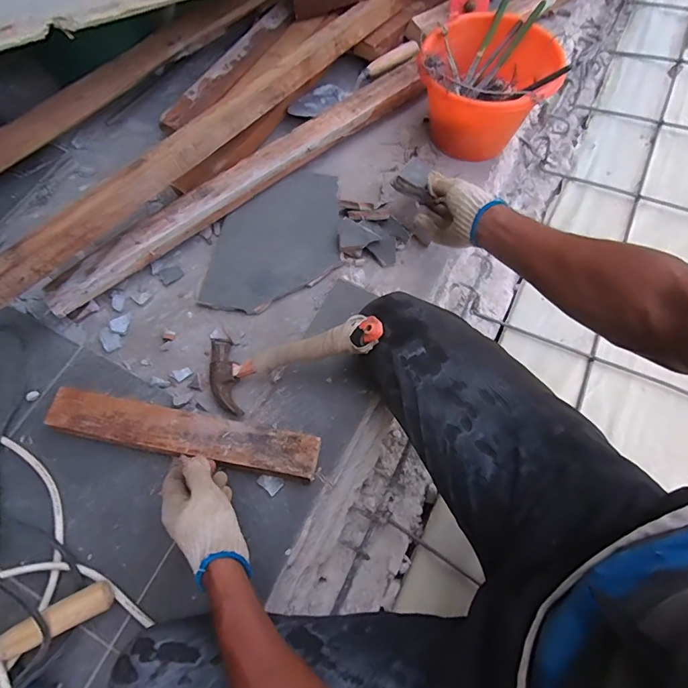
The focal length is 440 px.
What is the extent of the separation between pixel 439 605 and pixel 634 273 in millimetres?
541

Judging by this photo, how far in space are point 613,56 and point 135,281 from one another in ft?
4.077

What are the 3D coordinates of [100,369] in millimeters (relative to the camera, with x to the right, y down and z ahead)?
(-375, 40, 674)

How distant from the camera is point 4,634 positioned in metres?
0.497

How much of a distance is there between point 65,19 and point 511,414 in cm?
83.2

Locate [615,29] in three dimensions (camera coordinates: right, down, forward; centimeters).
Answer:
(69.2, -80.1, 111.4)

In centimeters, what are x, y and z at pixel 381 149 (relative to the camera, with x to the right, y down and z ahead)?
(7.2, -37.8, 85.3)

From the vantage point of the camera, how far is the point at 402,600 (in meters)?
0.672

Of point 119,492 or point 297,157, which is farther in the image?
point 297,157

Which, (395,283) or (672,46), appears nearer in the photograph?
(395,283)

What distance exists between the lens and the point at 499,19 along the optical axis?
0.753 m

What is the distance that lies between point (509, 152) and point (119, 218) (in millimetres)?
733

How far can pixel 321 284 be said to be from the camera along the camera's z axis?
2.417 ft

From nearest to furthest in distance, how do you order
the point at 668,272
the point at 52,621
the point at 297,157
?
the point at 668,272 → the point at 52,621 → the point at 297,157

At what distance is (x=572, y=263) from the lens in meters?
0.463

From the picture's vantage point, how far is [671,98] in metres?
1.020

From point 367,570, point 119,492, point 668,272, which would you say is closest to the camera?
point 668,272

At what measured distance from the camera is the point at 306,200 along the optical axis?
30.43 inches

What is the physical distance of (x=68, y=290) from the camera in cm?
67.3

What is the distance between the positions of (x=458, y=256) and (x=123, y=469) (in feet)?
2.075

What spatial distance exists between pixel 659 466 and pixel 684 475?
0.037m

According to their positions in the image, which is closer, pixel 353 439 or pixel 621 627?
pixel 621 627

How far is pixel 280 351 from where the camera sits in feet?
2.005
